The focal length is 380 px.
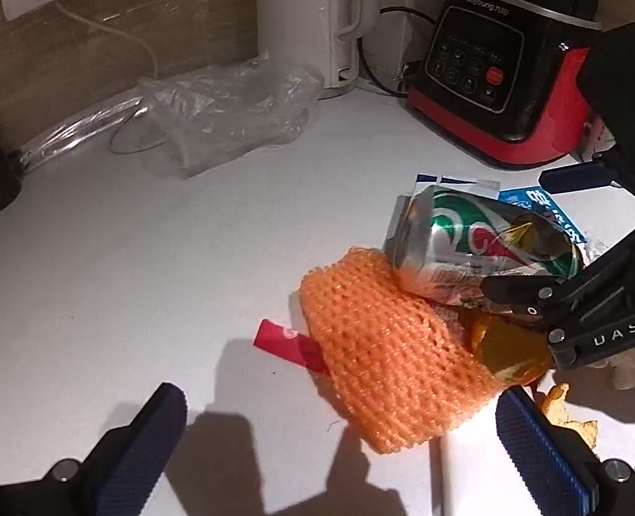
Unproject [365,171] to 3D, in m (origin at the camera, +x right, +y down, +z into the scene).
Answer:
(0.048, -0.088, 0.380)

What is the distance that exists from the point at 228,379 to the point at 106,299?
0.436ft

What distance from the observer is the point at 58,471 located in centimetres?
6.1

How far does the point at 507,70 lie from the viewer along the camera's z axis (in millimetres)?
324

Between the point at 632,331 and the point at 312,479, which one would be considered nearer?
the point at 632,331

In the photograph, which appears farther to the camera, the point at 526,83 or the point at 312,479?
the point at 526,83

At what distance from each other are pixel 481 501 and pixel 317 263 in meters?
0.209

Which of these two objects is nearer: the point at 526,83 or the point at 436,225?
the point at 436,225

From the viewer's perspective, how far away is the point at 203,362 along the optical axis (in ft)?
0.801

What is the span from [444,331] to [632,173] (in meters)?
0.153

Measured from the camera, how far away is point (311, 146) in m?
0.413

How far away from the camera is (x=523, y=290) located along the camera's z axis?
0.175m

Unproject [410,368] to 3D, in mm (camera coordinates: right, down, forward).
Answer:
(51, 60, 199)

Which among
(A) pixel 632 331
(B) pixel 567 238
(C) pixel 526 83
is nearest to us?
(A) pixel 632 331

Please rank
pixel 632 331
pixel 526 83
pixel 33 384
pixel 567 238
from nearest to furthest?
1. pixel 632 331
2. pixel 567 238
3. pixel 33 384
4. pixel 526 83

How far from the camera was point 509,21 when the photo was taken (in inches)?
11.76

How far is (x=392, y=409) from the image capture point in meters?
0.193

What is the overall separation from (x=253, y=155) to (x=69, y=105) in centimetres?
30.3

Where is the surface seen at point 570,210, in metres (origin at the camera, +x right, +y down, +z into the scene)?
(0.272, -0.056, 0.344)

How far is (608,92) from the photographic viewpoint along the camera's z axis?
92 mm

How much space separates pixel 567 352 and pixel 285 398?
6.53 inches

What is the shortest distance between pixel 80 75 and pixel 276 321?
1.455 feet

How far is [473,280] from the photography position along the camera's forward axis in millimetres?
199
